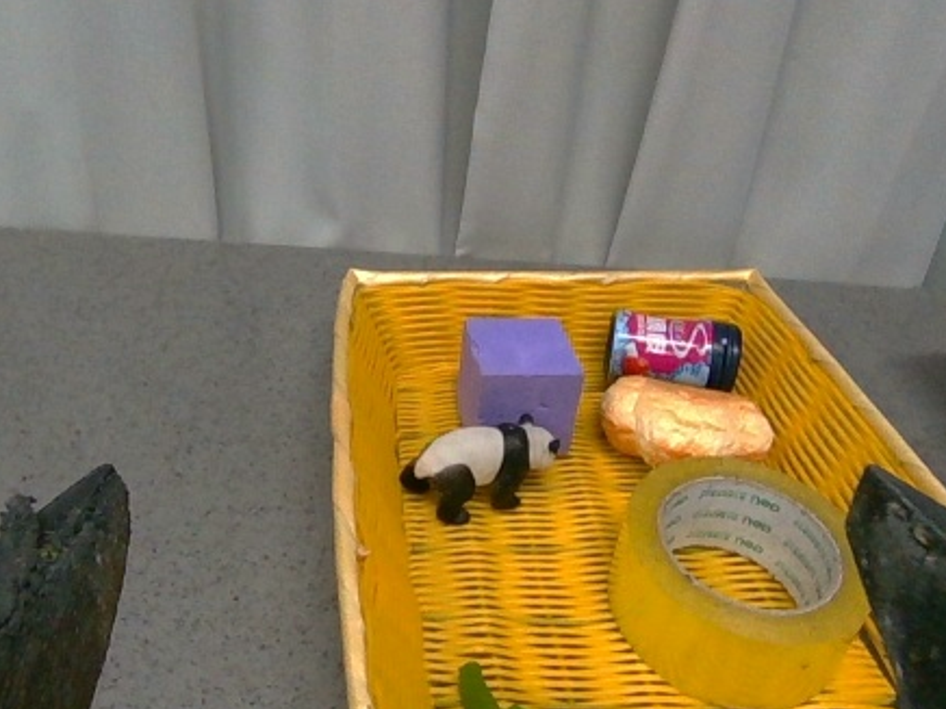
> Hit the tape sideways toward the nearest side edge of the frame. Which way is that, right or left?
Right.
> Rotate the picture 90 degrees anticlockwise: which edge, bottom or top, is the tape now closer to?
Top.
